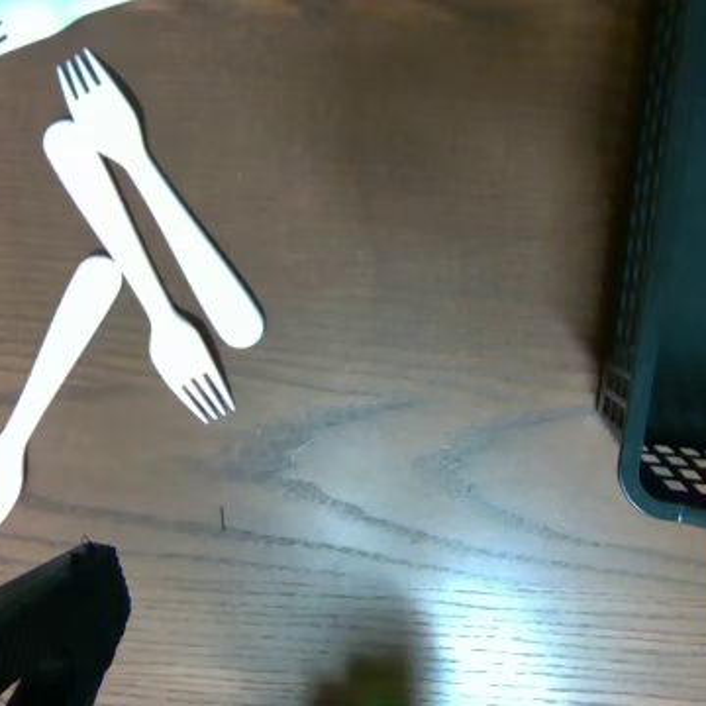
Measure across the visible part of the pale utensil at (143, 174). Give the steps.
Physical size ≈ 15.9 cm
Edge pixels: (68, 62), (254, 341)
Size in pixels = √((254 - 68)² + (341 - 62)²) = 335 px
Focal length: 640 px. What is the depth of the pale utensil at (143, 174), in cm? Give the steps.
Distance = focal length · physical size / size in pixels = 640 · 15.9 / 335 = 30.4 cm
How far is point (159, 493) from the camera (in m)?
0.323
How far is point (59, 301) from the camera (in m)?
0.313
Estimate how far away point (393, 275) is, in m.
0.311
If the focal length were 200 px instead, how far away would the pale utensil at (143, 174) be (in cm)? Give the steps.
Distance = focal length · physical size / size in pixels = 200 · 15.9 / 335 = 9.5 cm
